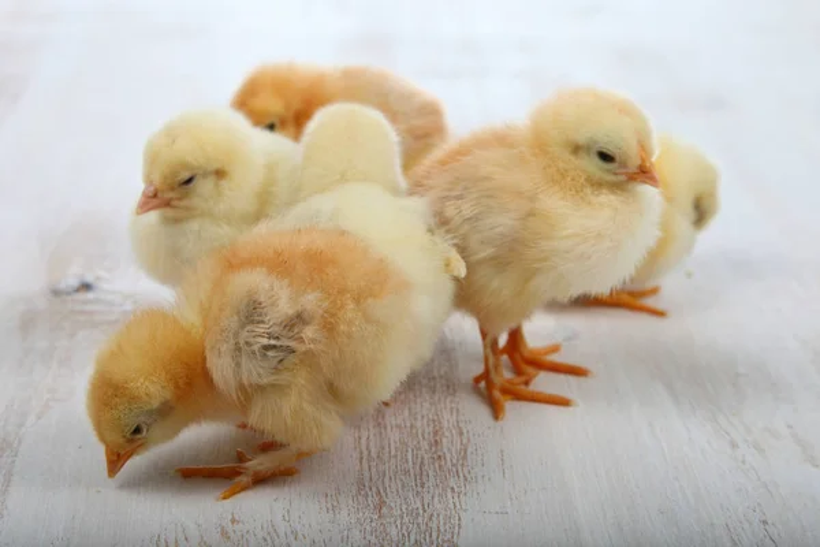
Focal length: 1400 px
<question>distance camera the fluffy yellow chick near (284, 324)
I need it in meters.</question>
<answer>0.356 m</answer>
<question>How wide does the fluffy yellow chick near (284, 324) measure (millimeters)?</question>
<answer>55 mm</answer>
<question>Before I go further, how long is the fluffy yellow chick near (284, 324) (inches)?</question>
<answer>4.1 in</answer>
